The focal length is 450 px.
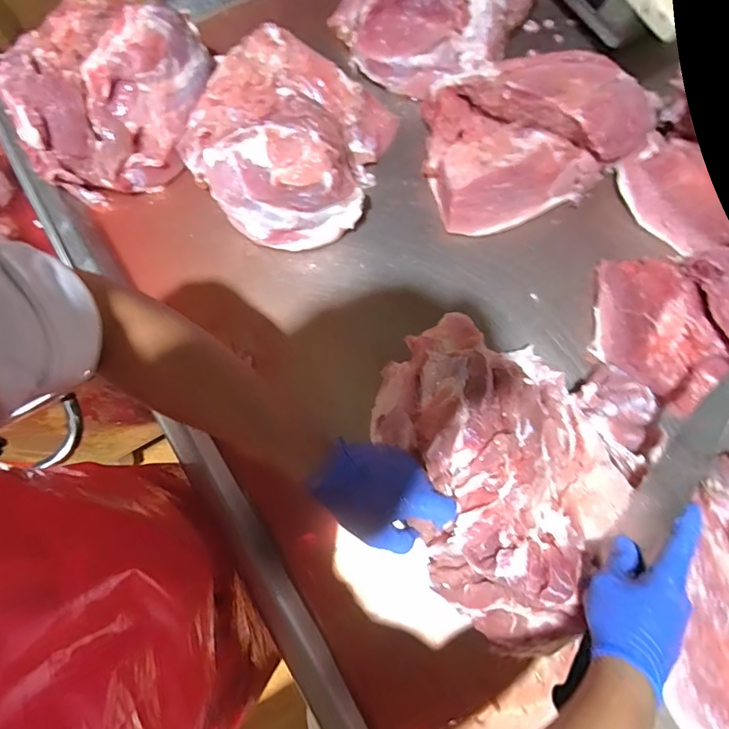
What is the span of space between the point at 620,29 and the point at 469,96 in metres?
0.323

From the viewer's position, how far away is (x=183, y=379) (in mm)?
350

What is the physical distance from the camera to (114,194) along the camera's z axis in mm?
605

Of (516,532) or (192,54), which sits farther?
(192,54)

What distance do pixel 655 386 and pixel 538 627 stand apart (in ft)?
0.993

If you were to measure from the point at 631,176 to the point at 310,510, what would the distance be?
592 mm

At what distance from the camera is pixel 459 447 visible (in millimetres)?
430

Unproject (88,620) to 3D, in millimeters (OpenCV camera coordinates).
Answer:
(-138, 128, 225)

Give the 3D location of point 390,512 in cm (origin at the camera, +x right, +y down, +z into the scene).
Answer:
(2.3, 13.1, 40.0)

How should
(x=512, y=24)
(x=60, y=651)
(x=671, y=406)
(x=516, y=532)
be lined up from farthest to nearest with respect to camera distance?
(x=512, y=24) → (x=671, y=406) → (x=516, y=532) → (x=60, y=651)

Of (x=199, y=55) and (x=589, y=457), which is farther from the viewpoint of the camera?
(x=199, y=55)

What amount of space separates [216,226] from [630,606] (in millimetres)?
603

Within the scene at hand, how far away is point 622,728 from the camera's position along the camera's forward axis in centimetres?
31.3

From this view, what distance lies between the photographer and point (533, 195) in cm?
56.2

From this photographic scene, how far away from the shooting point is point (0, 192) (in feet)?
2.526

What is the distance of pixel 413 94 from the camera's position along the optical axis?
25.25 inches

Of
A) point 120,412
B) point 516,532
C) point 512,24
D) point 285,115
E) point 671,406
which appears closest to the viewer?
point 516,532

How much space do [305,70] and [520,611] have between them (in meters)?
0.651

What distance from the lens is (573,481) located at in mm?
455

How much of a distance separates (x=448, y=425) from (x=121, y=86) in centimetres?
53.9

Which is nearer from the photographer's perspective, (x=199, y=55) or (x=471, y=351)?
(x=471, y=351)

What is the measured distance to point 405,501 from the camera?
40.1 cm

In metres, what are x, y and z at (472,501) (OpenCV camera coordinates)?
(0.105, 0.133, 0.437)
